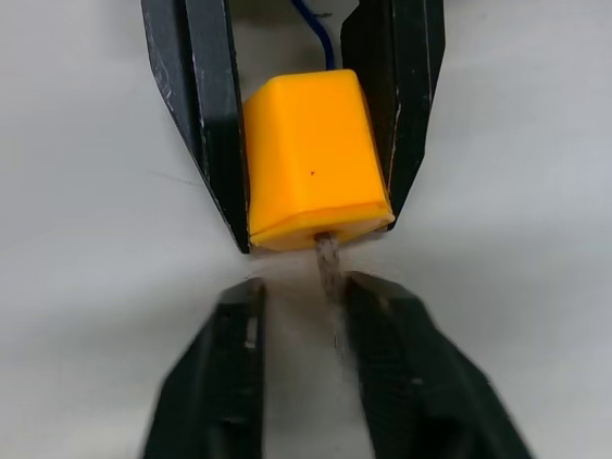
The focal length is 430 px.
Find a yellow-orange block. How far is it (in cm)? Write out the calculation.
Position in the image: (314, 169)
Edges: (293, 75), (322, 231)
Span in the image = √((322 − 293)² + (231 − 75)²) = 159 px
Real span ≈ 3.1 cm
Depth = focal length × real span / span in the image = 430 × 3.1 / 159 = 8.4 cm
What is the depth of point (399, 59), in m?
0.085
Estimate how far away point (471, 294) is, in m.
0.105
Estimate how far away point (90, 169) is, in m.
0.103
